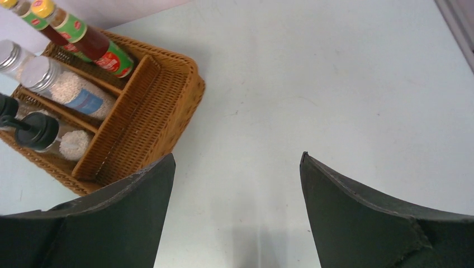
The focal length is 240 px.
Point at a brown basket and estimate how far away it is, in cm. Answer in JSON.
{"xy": [137, 135], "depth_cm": 46.9}
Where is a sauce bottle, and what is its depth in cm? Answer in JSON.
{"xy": [91, 41], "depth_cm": 41.8}
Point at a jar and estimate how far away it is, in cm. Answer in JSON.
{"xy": [48, 78], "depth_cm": 37.0}
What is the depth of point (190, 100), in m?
0.431
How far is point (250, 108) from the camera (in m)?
0.435
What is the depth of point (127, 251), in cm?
8.5
